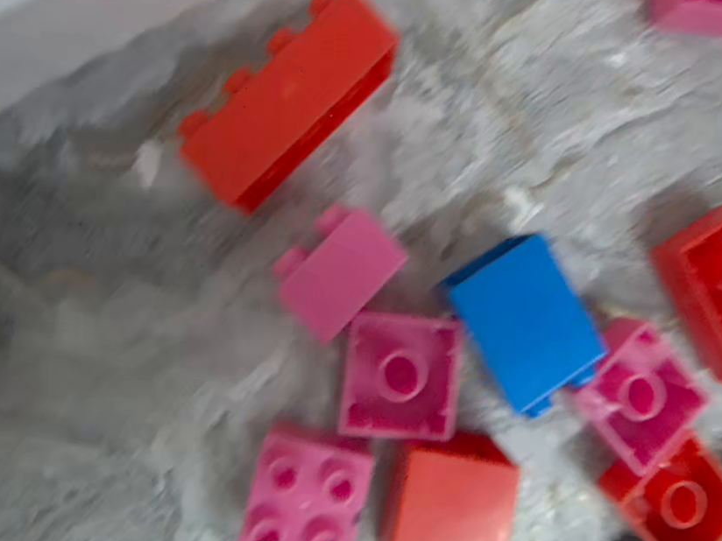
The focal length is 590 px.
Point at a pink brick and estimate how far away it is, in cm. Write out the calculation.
Pixel: (404, 349)
Edges: (344, 372), (457, 381)
Apparent size = √((457 − 344)² + (381 − 372)²) = 113 px
Physical size ≈ 3.3 cm
Depth = focal length × physical size / apparent size = 590 × 3.3 / 113 = 17.2 cm
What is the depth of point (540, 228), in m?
0.20
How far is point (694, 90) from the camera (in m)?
0.21
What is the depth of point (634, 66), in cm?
20.8
